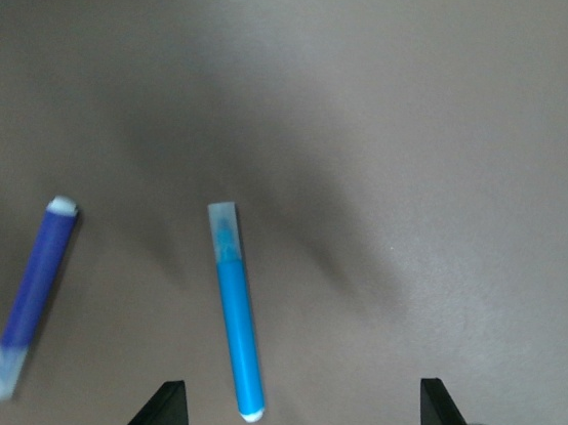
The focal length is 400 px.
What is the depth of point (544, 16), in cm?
21.9
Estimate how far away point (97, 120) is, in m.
0.234
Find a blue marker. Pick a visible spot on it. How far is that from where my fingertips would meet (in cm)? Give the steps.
Where the fingertips would meet: pixel (304, 386), depth ≈ 16.4 cm
Blue marker: pixel (237, 313), depth ≈ 23.1 cm
Ahead = object depth − fingertip depth = 23.1 − 16.4 = 6.7 cm
Right of the fingertips ≈ -4.3 cm
Down from the fingertips ≈ -1.8 cm
Straight-line distance = √(ahead² + right² + down²) = √(6.7² + (-4.3)² + (-1.8)²) = 8.2 cm
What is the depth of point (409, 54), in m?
0.224
